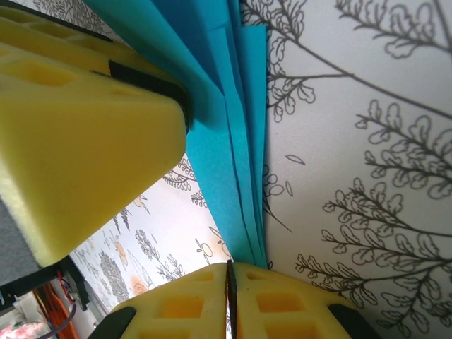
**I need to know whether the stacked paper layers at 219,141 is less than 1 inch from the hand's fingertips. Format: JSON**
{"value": false}

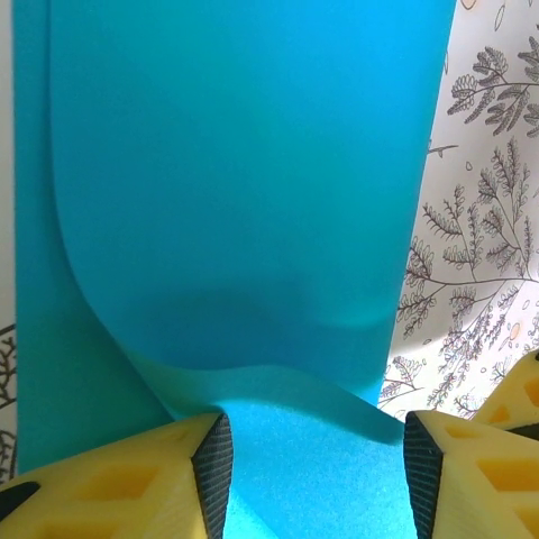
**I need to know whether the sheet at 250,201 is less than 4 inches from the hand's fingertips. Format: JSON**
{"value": true}

